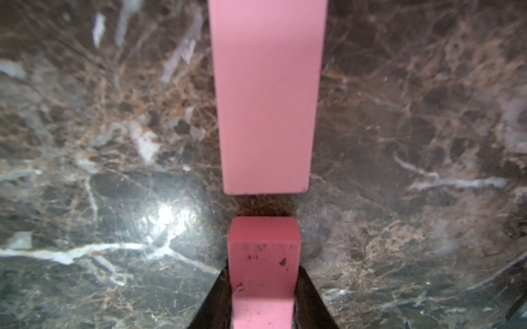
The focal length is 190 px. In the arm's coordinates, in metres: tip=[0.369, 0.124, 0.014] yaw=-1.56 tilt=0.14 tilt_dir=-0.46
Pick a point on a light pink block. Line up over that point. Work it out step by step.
Light pink block: at (263, 250)
Where the gripper would land: (262, 274)
Offset right in the image ≈ -0.001 m
Offset up in the image ≈ 0.027 m
Image right, in the arm's axes = (cos(yaw), sin(yaw)) = (cos(-1.56), sin(-1.56)) = (0.011, -1.000)
Image up, in the arm's axes = (-sin(yaw), cos(yaw)) = (1.000, 0.011)
Move = offset right * image right + offset up * image up = -0.001 * (0.011, -1.000) + 0.027 * (1.000, 0.011) = (0.027, 0.001) m
Target = tip + move = (0.369, 0.124) + (0.027, 0.001) = (0.396, 0.125) m
Length of the move = sqrt(0.027^2 + 0.001^2) = 0.027 m
Lined up to begin with (within 0.02 m)? 0.027 >= 0.02, so no
